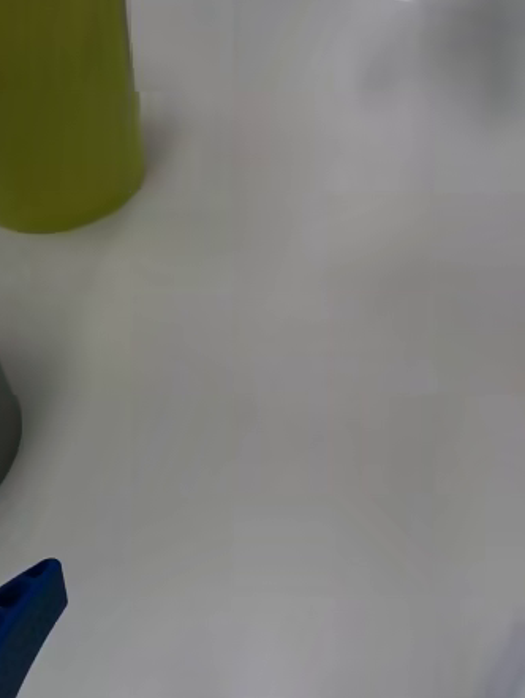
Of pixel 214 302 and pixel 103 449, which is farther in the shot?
pixel 214 302

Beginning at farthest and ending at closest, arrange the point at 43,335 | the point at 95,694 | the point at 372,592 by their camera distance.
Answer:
the point at 43,335 > the point at 372,592 > the point at 95,694

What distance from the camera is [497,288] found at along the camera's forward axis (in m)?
0.51

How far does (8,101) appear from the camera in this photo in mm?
450

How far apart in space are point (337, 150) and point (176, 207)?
0.564 feet

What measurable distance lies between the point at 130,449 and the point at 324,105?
0.43 metres

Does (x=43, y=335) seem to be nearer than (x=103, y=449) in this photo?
No

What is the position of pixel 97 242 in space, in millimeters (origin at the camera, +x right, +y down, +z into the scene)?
(-140, -90, 548)

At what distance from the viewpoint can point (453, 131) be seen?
0.64m

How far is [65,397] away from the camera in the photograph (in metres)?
0.45

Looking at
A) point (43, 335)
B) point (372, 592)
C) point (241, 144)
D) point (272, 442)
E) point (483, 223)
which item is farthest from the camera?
point (241, 144)

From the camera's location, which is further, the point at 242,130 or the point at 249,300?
the point at 242,130

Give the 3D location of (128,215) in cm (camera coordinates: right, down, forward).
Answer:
(-11.7, -11.7, 56.7)

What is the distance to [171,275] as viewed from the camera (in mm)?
521

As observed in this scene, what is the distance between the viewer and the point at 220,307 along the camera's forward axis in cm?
49.9

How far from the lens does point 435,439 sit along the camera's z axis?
16.55 inches

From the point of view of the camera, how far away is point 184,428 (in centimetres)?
43.1

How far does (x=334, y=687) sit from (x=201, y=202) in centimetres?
41.5

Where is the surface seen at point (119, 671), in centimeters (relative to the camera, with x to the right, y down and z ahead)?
(-7.9, 17.9, 33.6)

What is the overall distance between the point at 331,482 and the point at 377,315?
0.497 ft

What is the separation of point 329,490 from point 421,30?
61.8 cm

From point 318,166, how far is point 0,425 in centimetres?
37.4

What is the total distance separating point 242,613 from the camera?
1.158 ft
